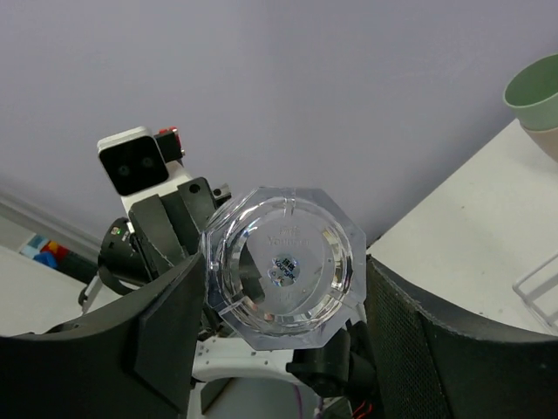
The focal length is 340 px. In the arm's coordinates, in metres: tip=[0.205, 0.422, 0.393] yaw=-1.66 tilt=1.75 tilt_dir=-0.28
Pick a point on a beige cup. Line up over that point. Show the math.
Beige cup: pixel (545, 139)
Going straight down, the gripper lands at: (282, 256)
Offset right in the image ≈ 0.167 m
Offset up in the image ≈ 0.282 m
Image right, in the arm's axes = (cos(yaw), sin(yaw)) = (cos(-1.66), sin(-1.66)) = (-0.089, -0.996)
Image up, in the arm's axes = (-sin(yaw), cos(yaw)) = (0.996, -0.089)
Move = offset right × image right + offset up × image up = 0.167 × (-0.089, -0.996) + 0.282 × (0.996, -0.089) = (0.266, -0.191) m
Target = tip + move = (0.205, 0.422) + (0.266, -0.191) = (0.471, 0.231) m
Length of the move = √(0.266² + (-0.191)²) = 0.327 m
Lined up already (within 0.02 m)? 0.327 ≥ 0.02, so no
